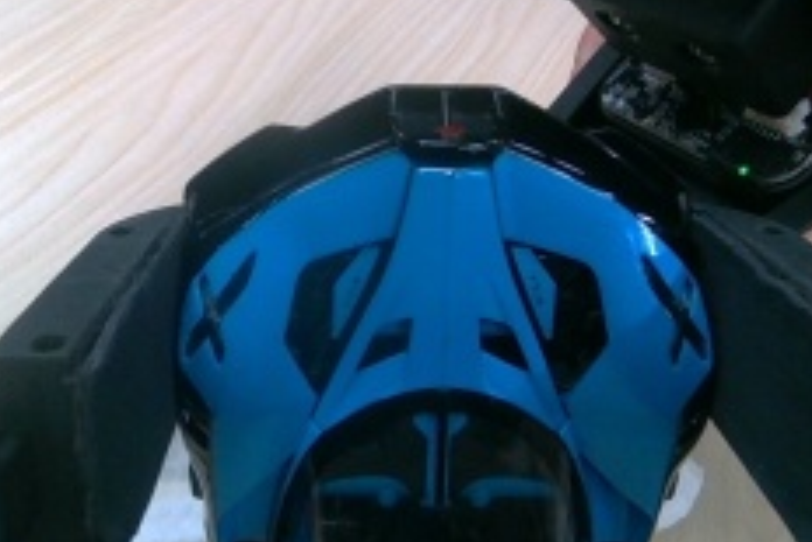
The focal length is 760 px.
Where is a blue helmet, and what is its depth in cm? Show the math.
Pixel: (442, 326)
Edge pixels: (180, 356), (708, 356)
Span in pixels = 708 - 180 = 528 px
Real span ≈ 5.9 cm
Distance = focal length × real span / span in pixels = 760 × 5.9 / 528 = 8.5 cm
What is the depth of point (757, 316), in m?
0.078
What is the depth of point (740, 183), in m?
0.139
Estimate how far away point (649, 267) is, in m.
0.081
